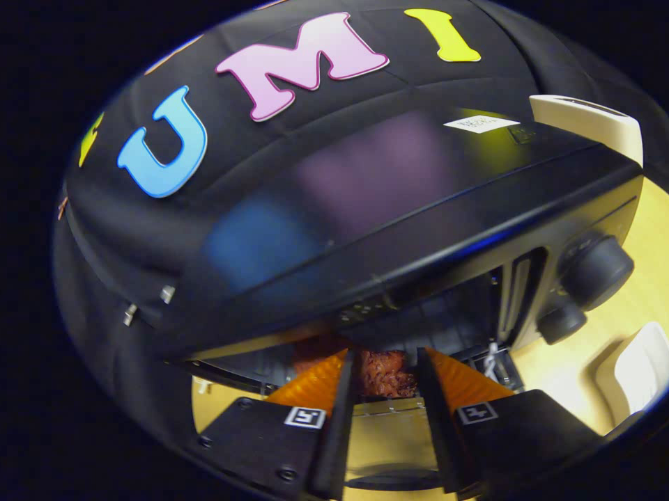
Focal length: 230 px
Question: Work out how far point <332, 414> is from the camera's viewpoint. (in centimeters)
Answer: 6.7 centimeters

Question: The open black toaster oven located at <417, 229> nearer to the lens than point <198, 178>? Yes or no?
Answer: Yes

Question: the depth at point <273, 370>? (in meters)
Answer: 0.218 meters

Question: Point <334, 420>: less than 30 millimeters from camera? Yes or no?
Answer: No

